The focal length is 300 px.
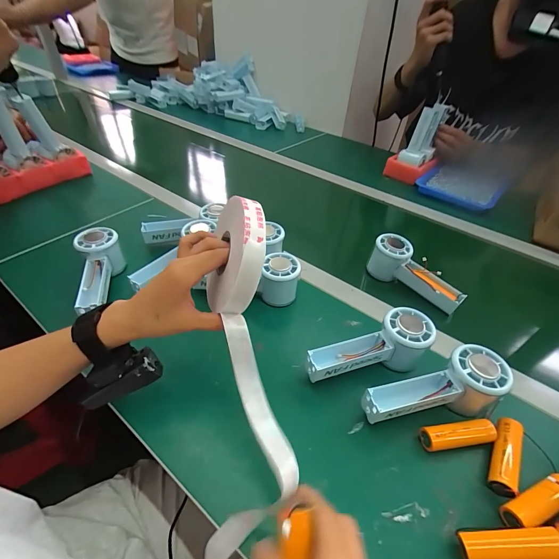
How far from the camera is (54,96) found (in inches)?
45.20

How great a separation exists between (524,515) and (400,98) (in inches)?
37.17

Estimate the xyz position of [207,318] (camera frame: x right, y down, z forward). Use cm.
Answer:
(-6.6, 3.6, 27.7)

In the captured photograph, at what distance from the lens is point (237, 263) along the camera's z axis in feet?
0.827

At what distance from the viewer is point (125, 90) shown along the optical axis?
113.7cm

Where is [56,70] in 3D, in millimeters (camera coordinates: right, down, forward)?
(-986, -925, 1336)

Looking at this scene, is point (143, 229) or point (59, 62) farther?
point (59, 62)

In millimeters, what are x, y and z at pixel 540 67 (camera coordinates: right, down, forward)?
(701, -568, 813)

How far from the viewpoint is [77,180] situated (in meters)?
0.680

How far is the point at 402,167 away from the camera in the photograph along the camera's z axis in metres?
0.774

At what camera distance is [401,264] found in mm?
468

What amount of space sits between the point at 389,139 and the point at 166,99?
0.848m

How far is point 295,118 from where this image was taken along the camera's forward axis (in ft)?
3.497

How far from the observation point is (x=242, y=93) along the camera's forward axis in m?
1.102

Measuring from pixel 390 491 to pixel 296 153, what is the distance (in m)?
0.895

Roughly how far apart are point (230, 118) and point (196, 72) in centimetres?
26.1

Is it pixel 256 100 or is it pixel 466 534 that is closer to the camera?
pixel 466 534

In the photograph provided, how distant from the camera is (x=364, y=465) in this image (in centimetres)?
29.5

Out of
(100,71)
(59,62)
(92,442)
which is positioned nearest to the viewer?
(92,442)

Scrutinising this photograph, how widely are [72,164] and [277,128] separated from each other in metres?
0.641

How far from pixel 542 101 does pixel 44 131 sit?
1.315m

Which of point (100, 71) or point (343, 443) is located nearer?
point (343, 443)

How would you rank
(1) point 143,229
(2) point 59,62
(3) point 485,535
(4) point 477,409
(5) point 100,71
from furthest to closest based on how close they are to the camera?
(5) point 100,71
(2) point 59,62
(1) point 143,229
(4) point 477,409
(3) point 485,535
